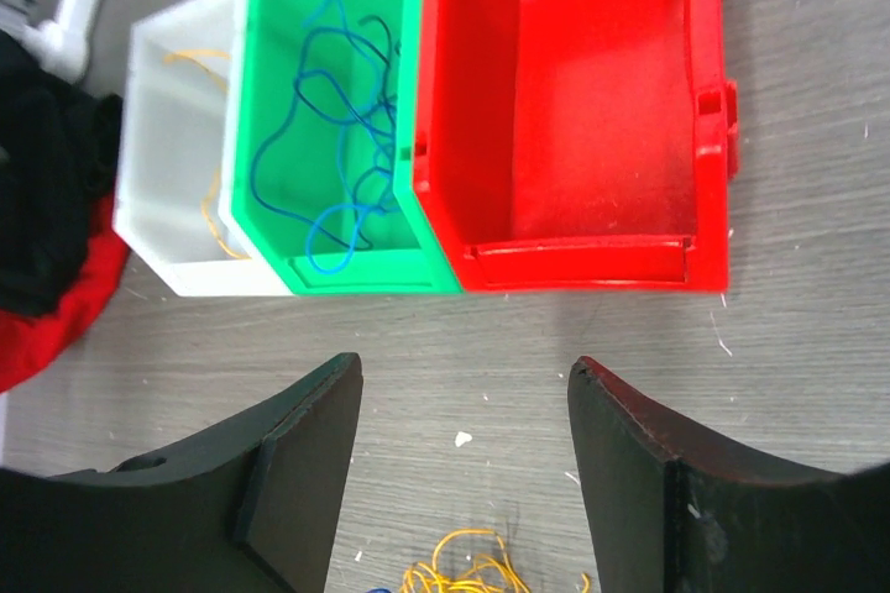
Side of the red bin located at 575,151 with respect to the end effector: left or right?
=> Right
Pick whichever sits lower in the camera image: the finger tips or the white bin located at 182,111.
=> The finger tips
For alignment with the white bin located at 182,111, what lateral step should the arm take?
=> 20.5 cm to the left
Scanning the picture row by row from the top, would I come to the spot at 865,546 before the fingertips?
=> No
